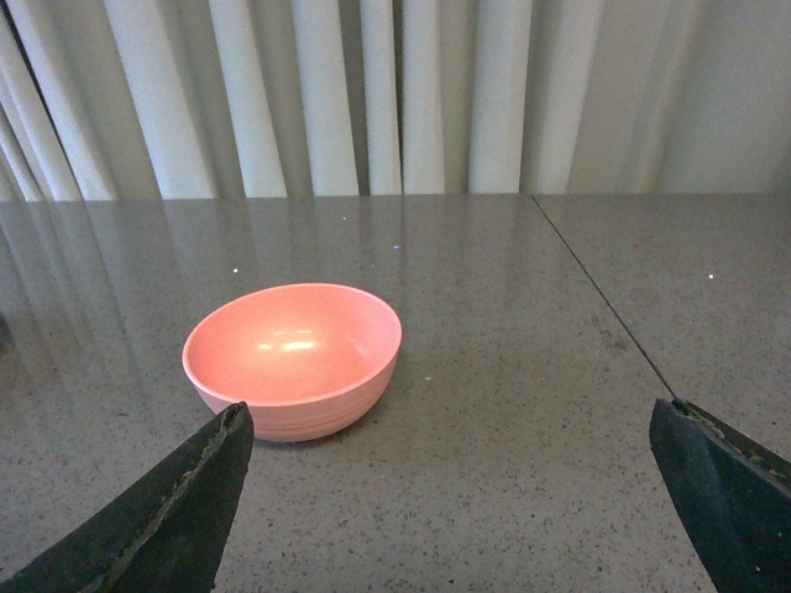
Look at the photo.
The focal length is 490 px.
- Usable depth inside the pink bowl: 0.053 metres
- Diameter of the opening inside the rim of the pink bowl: 0.133 metres
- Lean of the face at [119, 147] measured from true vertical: 0 degrees
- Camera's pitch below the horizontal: 29 degrees
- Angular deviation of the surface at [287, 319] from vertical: 18 degrees
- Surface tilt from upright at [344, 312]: 10 degrees
